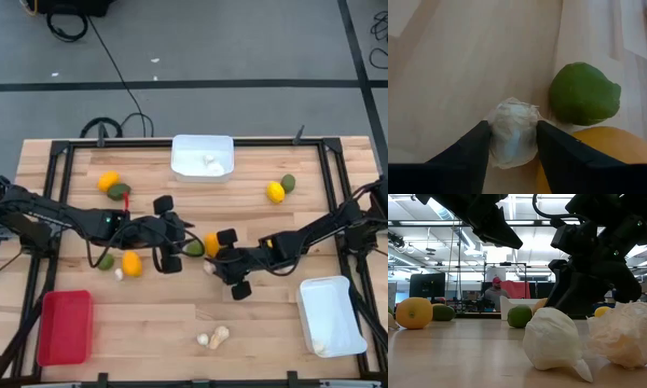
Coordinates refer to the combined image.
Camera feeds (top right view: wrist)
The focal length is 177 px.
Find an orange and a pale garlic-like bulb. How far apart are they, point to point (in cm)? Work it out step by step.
Orange: pixel (612, 148), depth ≈ 10.1 cm
Pale garlic-like bulb: pixel (511, 132), depth ≈ 9.9 cm
Offset across the image ≈ 5.9 cm
Depth offset = 10.1 − 9.9 = 0.2 cm
Straight-line distance = √(offset across the image² + depth offset²) = √(5.9² + 0.2²) = 5.9 cm
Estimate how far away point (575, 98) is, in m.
0.128
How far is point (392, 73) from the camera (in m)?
0.126
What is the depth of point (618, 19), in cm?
23.8
